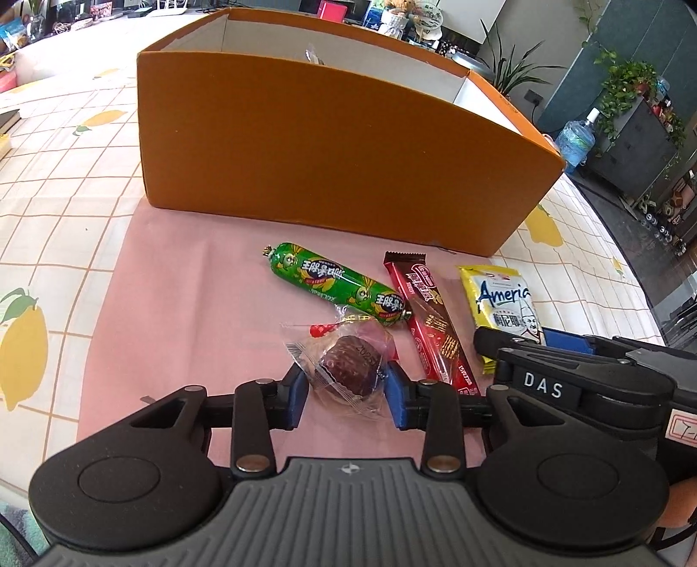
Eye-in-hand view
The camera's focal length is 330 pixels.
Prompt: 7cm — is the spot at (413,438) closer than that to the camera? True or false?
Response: False

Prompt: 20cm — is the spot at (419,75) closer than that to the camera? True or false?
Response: False

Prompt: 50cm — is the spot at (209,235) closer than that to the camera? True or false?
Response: True

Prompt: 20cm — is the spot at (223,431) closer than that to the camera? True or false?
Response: True

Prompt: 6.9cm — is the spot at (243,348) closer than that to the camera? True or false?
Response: False

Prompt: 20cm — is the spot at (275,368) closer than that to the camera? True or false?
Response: True

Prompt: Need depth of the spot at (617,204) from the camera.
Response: About 212.4cm

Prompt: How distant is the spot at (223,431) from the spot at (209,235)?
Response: About 12.3cm

